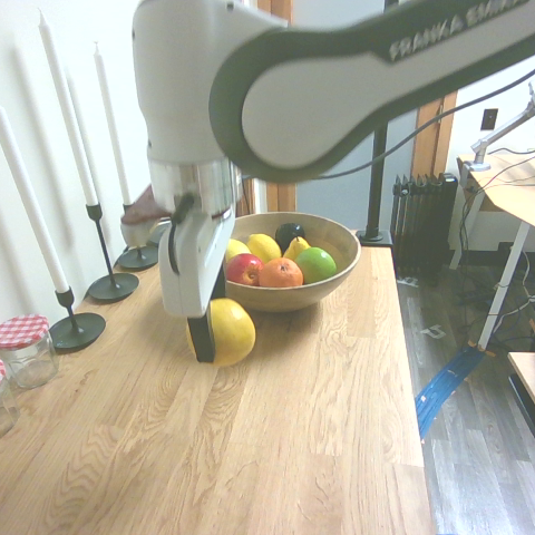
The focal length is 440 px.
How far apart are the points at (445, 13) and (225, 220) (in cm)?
28.8
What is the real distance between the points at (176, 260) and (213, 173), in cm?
8.7
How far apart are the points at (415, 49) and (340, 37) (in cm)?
4.5
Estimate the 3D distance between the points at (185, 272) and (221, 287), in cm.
16.4
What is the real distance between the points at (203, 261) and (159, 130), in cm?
11.8
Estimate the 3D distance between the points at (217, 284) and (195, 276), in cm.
16.1
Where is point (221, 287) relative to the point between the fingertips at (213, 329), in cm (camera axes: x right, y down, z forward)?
0.9, -5.0, 0.7
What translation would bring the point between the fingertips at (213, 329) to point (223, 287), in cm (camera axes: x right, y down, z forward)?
1.2, -5.0, 0.7
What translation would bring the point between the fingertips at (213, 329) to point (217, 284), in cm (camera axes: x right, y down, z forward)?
0.5, -5.3, 0.6
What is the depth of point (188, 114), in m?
0.360
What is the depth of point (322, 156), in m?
0.290
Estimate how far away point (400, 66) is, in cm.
26.8
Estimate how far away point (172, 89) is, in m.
0.350
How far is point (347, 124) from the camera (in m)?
0.280
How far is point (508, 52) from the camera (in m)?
0.270
